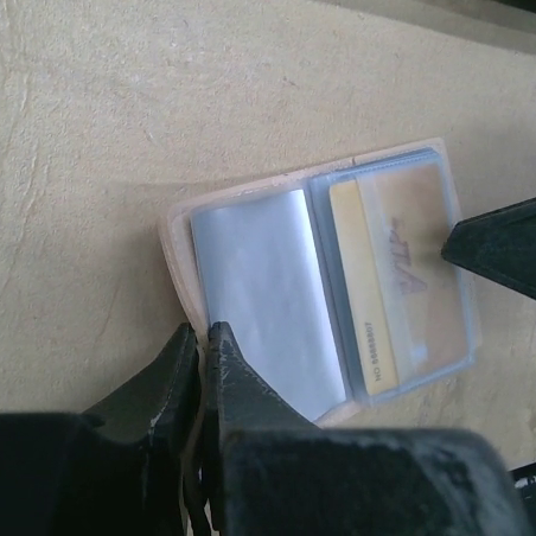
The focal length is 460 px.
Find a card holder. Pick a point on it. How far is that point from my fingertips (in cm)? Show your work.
Where the fingertips would meet: at (204, 333), depth ≈ 14.8 cm
Card holder: at (336, 292), depth ≈ 18.0 cm
Ahead = object depth - fingertip depth = 18.0 - 14.8 = 3.2 cm
Right of the fingertips ≈ 5.0 cm
Down from the fingertips ≈ -1.1 cm
Distance = sqrt(ahead^2 + right^2 + down^2) = sqrt(3.2^2 + 5.0^2 + (-1.1)^2) = 6.0 cm
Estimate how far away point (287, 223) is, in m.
0.171
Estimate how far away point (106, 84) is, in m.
0.149
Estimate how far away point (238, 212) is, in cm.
16.3
